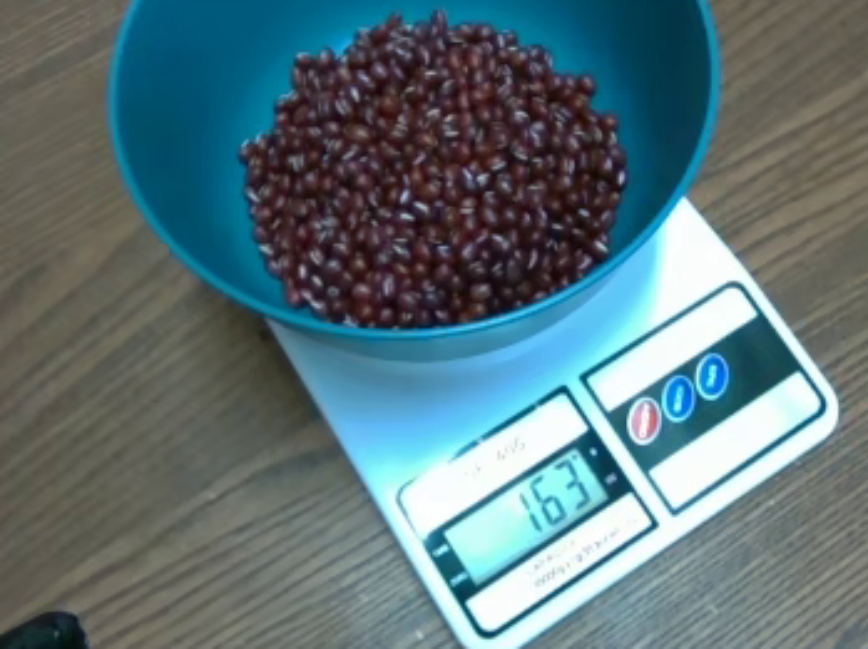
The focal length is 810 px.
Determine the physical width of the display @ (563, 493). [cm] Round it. 2
